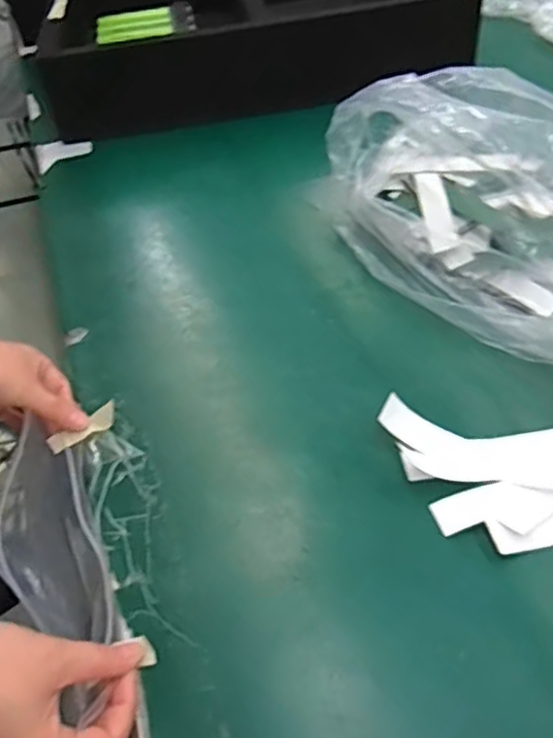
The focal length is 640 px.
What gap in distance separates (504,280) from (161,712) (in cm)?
41.4

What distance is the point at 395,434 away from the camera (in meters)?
0.470

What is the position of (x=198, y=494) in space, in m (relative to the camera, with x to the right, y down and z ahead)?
(-0.057, 0.092, 0.473)

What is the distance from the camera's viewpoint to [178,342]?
0.578 m

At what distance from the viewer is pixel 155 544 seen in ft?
1.477

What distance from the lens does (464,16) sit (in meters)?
0.765

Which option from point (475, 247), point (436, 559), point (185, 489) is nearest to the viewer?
point (436, 559)

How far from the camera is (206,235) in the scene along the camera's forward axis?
2.225ft

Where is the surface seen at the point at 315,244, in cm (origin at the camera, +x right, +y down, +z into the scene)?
(4.0, -12.8, 65.1)

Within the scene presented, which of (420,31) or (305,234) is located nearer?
(305,234)

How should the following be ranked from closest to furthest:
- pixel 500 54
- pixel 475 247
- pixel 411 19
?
pixel 475 247
pixel 411 19
pixel 500 54

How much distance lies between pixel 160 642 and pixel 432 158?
1.658ft

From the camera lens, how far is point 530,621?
40.2 cm

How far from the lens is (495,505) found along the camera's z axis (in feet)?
1.458

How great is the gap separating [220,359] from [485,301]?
9.03 inches

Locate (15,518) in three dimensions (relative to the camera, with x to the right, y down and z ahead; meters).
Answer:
(-0.197, 0.112, 0.485)

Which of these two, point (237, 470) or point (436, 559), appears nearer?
point (436, 559)

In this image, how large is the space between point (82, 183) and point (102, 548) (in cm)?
48.1

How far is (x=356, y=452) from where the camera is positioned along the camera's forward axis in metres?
0.489

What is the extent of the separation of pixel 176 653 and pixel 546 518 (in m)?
0.256

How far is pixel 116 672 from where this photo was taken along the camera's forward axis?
384mm

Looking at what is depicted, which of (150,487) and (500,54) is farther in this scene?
(500,54)

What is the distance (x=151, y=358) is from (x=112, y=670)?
0.262 meters
